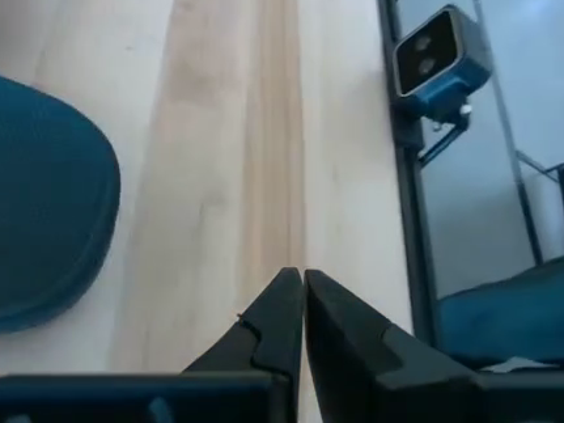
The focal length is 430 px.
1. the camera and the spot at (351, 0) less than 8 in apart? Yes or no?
No
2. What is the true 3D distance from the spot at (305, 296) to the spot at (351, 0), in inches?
10.7 in
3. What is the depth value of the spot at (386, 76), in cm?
28.7 cm
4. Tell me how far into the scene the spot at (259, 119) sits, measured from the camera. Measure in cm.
21.7 cm
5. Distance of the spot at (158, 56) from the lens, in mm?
197 mm
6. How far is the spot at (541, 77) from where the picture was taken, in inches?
110.5 in
